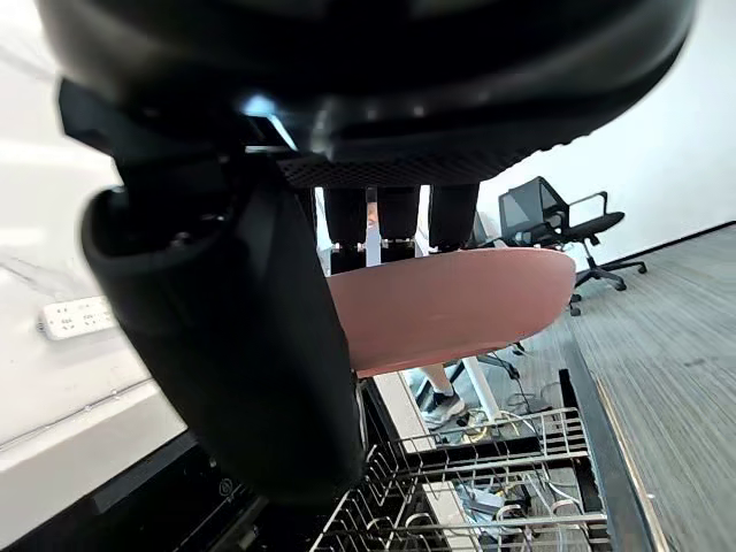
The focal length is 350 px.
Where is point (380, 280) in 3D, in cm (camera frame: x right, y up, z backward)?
(0.2, 0.0, -9.4)

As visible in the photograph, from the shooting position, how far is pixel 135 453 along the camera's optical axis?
275mm

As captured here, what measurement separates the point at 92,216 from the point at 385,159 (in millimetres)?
45

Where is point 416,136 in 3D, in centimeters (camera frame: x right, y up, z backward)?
(0.7, 2.3, -5.4)

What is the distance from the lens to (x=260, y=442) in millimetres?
64

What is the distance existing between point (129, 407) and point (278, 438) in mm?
294

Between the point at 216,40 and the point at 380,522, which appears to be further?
the point at 380,522

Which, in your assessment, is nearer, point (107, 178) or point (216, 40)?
point (216, 40)

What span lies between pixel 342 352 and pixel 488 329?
0.154 feet

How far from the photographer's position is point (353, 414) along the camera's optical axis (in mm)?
78

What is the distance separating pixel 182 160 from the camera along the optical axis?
49 millimetres

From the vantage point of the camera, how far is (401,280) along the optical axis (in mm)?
94

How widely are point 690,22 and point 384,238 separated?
9.8 cm

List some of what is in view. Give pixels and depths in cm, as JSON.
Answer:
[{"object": "plate", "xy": [460, 305], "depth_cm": 9.6}]

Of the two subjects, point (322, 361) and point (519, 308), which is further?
point (519, 308)

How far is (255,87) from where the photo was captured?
4.5 cm

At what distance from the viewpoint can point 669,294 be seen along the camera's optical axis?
190.9cm

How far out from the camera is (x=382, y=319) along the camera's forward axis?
0.310 ft
